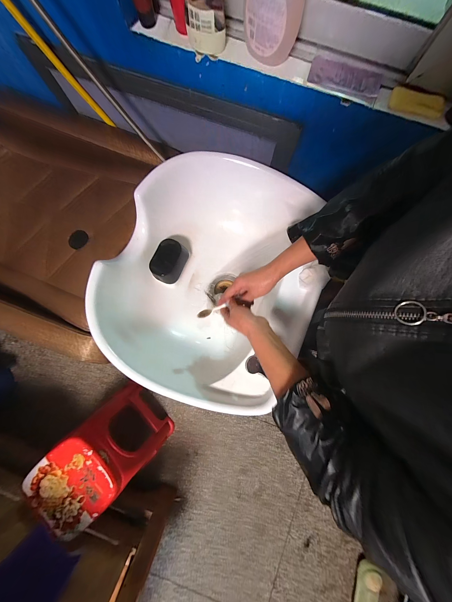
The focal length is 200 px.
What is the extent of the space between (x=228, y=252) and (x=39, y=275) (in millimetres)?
586

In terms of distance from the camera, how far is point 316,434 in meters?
0.247

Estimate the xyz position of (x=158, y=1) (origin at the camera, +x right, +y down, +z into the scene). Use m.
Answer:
(-0.134, -0.596, 0.407)

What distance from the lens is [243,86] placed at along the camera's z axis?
1.437ft

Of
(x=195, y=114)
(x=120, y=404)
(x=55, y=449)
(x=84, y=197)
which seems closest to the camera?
(x=195, y=114)

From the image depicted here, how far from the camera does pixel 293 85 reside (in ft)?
1.331

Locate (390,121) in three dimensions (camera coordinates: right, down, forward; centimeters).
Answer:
(33.0, -36.1, 41.0)

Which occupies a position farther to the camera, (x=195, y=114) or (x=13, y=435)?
(x=13, y=435)

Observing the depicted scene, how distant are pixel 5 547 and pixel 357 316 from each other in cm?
127.1

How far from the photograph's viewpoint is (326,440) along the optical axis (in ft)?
0.776

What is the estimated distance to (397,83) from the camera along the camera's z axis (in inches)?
15.48

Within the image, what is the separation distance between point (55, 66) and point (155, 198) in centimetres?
42.6

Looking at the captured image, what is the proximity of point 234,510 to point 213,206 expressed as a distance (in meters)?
1.490

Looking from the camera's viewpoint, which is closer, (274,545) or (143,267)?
(143,267)

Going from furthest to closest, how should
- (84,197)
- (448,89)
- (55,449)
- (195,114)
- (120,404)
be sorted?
(120,404)
(55,449)
(84,197)
(195,114)
(448,89)

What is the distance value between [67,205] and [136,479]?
125.7 centimetres

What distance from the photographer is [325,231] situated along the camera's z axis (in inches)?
13.13

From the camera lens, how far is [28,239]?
2.194ft

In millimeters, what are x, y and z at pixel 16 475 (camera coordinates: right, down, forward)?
(-939, 780, 916)

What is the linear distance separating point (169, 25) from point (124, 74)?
6.36 inches

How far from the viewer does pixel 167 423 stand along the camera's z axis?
1.116m

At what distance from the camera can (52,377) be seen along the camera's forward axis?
4.034ft
